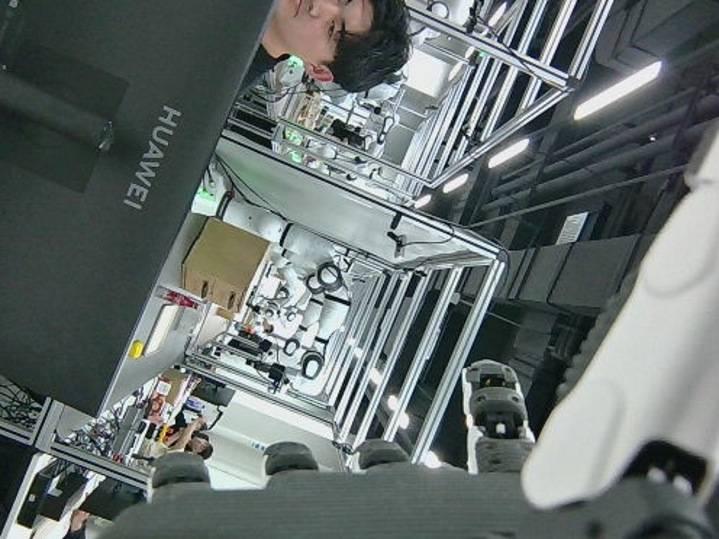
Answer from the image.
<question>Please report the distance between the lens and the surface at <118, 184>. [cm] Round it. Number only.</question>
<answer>69</answer>
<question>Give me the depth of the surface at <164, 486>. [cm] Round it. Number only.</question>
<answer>17</answer>
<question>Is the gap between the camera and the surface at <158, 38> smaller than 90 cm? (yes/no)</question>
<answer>yes</answer>
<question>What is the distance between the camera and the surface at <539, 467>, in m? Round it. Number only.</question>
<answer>0.09</answer>
